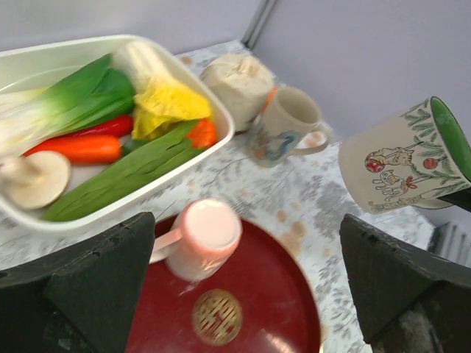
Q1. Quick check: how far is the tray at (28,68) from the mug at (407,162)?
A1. The direct distance between the tray at (28,68) and the mug at (407,162) works out to 50.8 cm.

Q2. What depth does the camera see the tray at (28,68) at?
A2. The z-distance from the camera to the tray at (28,68) is 44.4 cm.

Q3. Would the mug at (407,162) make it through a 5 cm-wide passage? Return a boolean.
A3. False

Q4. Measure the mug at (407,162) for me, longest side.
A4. Based on the photo, the length of the mug at (407,162) is estimated at 13.1 cm.

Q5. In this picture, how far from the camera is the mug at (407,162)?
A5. The range from the camera to the mug at (407,162) is 31.1 cm.

